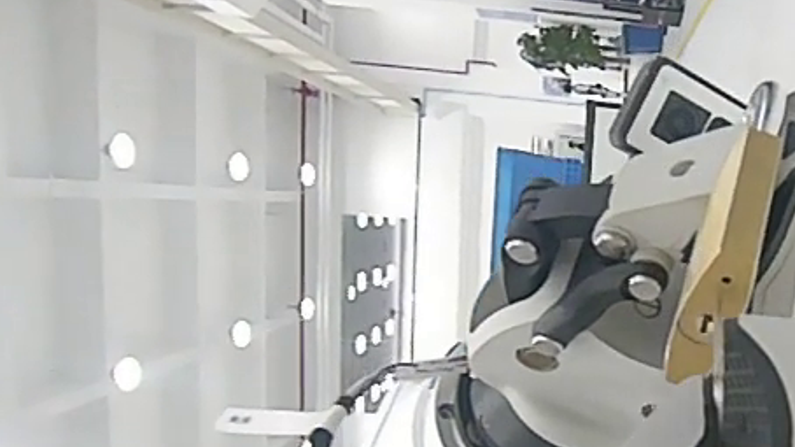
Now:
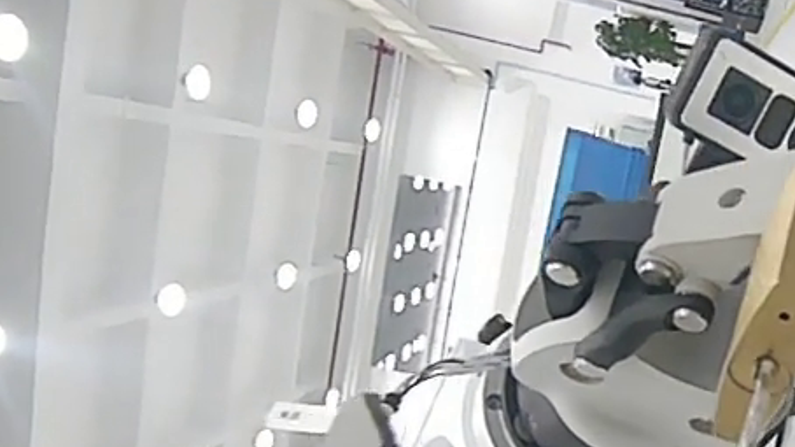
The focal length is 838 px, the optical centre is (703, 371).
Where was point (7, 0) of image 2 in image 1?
out of view
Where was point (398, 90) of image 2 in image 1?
[328, 130]
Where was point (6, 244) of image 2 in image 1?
out of view
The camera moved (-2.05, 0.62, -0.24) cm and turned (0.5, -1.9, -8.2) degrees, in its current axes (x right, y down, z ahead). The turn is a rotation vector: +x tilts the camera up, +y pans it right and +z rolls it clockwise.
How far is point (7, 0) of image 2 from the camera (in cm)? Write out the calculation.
In image 1: out of view, so can't triangulate
Depth ~ 414.5 cm
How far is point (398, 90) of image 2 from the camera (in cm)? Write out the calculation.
In image 1: (328, 130)
Lens distortion: too large to triangulate
Depth ~ 720.2 cm
